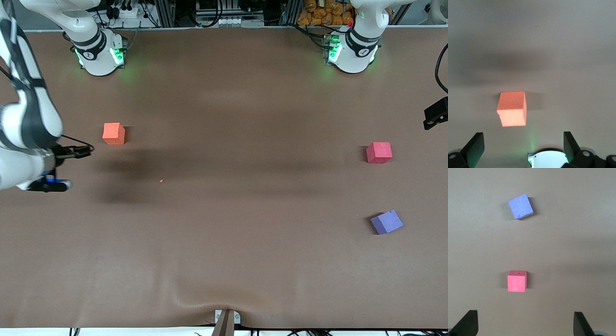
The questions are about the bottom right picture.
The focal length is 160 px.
Q1. Before I do anything, I need to know how wide the red-pink cube at x=517, y=281 is. (in centimetres) Answer in JSON.
A1. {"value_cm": 6.6}

Q2. What's the camera's distance to the red-pink cube at x=517, y=281, in centimetres? Answer in JSON.
A2. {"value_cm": 55.5}

